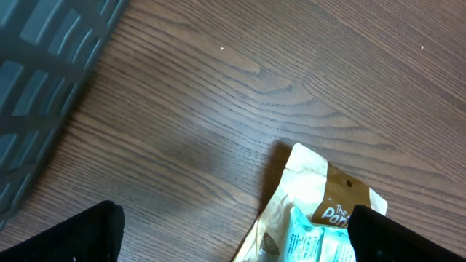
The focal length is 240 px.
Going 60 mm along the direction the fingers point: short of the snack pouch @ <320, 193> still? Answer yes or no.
yes
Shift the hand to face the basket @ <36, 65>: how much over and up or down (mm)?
97 mm left and 50 mm up
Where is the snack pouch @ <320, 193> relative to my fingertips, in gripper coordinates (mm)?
80 mm right, 75 mm down and 100 mm forward
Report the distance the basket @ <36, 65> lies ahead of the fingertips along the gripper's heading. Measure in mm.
47 mm
